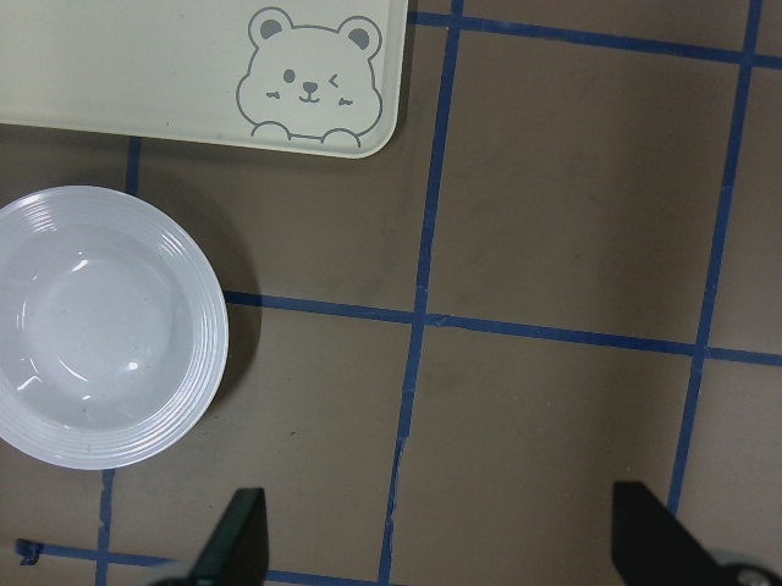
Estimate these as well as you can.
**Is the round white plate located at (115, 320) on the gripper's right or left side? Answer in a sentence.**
The lateral correction needed for the round white plate located at (115, 320) is to the left.

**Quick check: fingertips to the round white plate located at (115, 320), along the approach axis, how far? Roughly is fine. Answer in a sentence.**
The forward distance from the fingertips along the approach axis to the round white plate located at (115, 320) is 31 centimetres.

